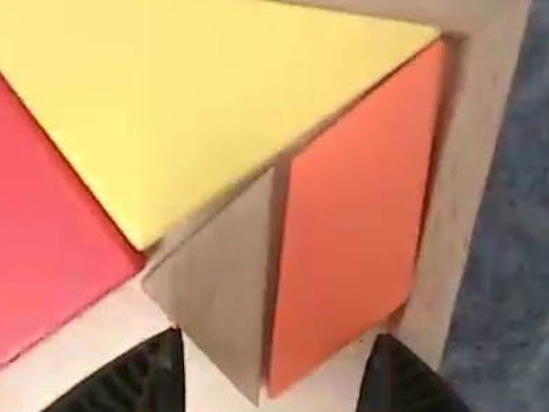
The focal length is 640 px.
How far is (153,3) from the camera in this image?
11.5 cm

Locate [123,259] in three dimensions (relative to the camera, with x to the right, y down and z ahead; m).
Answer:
(-0.029, 0.010, 0.121)

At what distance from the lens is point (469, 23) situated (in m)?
0.118

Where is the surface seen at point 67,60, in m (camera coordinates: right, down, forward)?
(-0.037, -0.026, 0.116)

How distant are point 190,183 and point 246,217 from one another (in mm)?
12

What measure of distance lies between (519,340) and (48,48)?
10.9cm

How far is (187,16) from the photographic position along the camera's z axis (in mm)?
115

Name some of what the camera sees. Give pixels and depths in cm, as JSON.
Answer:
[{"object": "wooden tray", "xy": [474, 194], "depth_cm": 12.3}]

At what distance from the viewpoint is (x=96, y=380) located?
0.104 meters

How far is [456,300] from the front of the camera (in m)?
0.134

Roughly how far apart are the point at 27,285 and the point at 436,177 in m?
0.081

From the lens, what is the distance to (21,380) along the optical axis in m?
0.133

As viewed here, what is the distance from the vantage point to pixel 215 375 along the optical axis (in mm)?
133

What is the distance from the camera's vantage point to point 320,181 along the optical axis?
0.393 feet

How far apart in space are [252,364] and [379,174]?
0.044m
